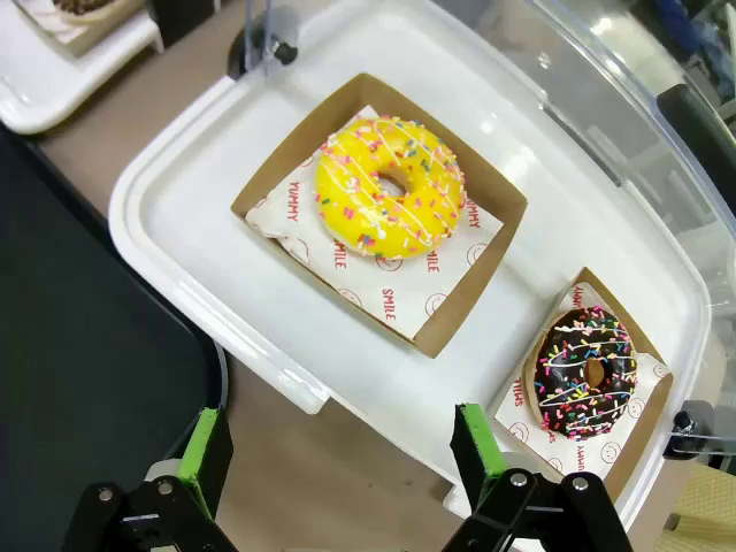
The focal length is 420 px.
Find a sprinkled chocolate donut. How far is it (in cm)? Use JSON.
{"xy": [581, 407], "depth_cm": 23.7}
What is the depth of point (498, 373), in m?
0.269
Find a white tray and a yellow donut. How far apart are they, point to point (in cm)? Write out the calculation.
White tray: pixel (274, 316), depth: about 23.7 cm
Yellow donut: pixel (376, 223), depth: about 22.7 cm
Gap across the image: about 7.9 cm
Depth gap = 23.7 - 22.7 = 1.0 cm
Distance = sqrt(gap across the image^2 + depth gap^2) = sqrt(7.9^2 + 1.0^2) = 8.0 cm
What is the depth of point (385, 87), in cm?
25.3
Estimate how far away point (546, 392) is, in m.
0.241
